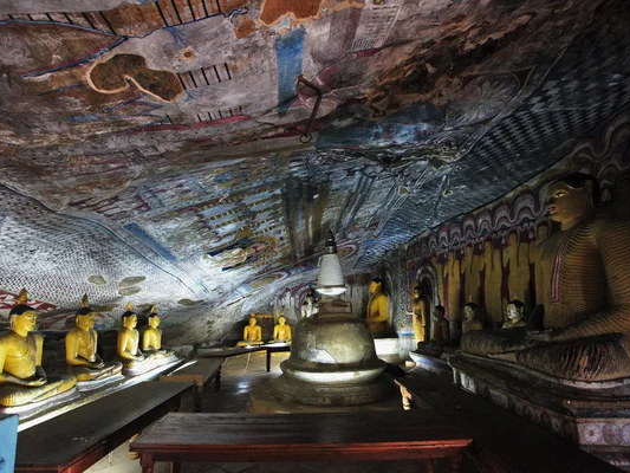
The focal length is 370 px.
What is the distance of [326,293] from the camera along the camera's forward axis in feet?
16.5

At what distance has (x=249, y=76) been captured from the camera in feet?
7.05

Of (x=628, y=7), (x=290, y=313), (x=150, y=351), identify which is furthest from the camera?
(x=290, y=313)

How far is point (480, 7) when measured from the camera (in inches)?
78.6

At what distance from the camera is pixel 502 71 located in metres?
2.71

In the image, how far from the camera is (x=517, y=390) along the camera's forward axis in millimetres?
2791

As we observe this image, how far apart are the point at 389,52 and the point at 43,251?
12.6ft

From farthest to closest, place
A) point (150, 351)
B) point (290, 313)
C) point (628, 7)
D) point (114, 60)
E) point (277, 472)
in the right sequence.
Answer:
point (290, 313), point (150, 351), point (277, 472), point (628, 7), point (114, 60)

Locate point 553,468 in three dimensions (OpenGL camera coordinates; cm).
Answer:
(121, -118, -189)

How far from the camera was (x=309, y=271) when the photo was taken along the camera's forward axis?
10.8 meters

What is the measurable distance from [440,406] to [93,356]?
4.88 m

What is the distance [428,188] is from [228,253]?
3.24 metres

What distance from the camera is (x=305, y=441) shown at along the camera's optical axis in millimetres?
2293

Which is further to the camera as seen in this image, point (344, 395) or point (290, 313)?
point (290, 313)

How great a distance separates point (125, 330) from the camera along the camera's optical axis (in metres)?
6.32

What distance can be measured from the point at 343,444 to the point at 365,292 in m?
11.4

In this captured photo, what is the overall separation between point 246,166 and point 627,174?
3692 millimetres

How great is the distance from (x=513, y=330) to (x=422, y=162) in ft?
6.79

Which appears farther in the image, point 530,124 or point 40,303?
point 40,303

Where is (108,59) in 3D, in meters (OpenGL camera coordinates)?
(-1.00, 0.86, -1.82)

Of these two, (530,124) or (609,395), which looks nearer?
(609,395)

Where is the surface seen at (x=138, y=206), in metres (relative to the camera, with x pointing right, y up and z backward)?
(-1.72, 0.30, -3.66)

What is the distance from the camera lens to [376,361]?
4.73 metres
